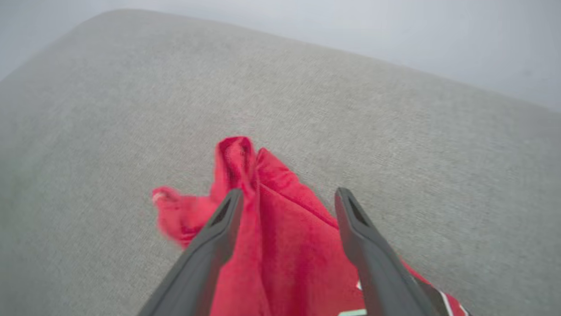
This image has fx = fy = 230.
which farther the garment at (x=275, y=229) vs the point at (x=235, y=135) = The point at (x=235, y=135)
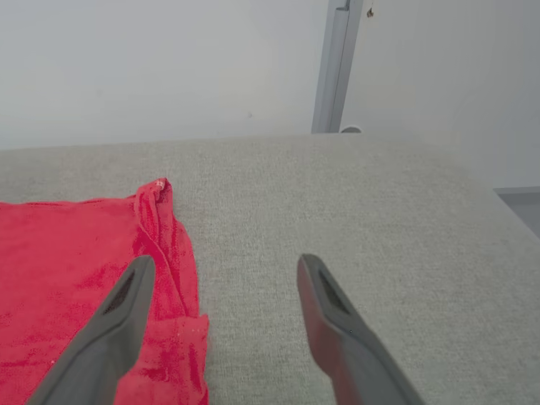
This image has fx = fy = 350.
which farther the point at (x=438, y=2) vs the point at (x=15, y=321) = The point at (x=438, y=2)
